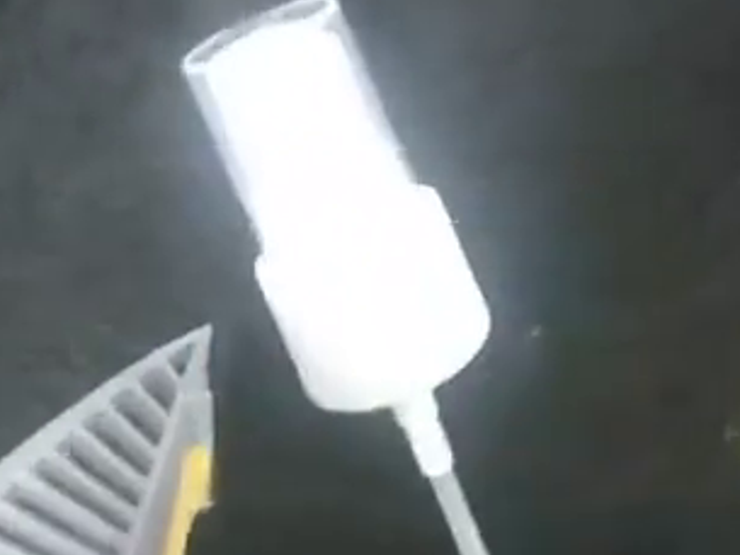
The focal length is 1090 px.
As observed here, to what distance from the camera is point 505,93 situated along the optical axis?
14.9 cm

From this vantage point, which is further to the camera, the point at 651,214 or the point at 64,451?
the point at 651,214

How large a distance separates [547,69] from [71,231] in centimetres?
6.8

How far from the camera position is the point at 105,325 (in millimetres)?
148

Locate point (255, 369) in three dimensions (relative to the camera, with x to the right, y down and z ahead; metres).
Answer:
(-0.016, 0.013, 0.155)

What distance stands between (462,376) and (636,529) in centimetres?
4.0

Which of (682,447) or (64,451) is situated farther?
(682,447)

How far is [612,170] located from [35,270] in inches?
3.18

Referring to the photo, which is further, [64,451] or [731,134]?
[731,134]

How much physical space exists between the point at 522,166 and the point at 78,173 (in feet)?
0.198

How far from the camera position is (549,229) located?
0.157 metres

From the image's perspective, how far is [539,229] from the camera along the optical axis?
0.157 meters

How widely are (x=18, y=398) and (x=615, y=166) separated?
0.088 m

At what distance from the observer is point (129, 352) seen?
0.150 metres

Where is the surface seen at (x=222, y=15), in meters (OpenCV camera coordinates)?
(-0.019, -0.034, 0.139)

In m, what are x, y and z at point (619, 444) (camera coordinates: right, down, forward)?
(0.038, 0.026, 0.169)

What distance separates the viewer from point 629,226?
0.159 metres

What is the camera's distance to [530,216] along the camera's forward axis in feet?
0.512

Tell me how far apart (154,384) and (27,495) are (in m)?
0.024

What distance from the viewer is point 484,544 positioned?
169mm

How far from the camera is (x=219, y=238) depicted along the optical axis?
14.8cm
